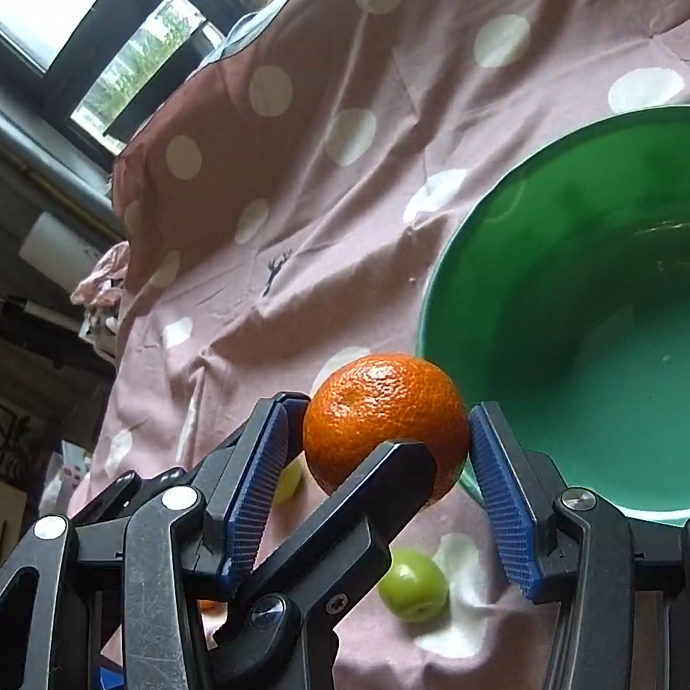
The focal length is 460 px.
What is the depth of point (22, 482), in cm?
159.2
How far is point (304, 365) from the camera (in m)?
0.376
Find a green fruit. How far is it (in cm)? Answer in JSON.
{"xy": [414, 589], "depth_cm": 18.0}
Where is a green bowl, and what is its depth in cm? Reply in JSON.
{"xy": [672, 301], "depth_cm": 20.6}
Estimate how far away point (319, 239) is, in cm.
43.0
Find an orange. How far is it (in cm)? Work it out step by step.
Position in the image: (377, 400)
Edges: (305, 418), (467, 432)
Apparent span = √((467 - 305)² + (432 - 418)²) = 163 px
Real span ≈ 4.2 cm
Distance from the camera = focal length × real span / apparent span = 460 × 4.2 / 163 = 11.9 cm
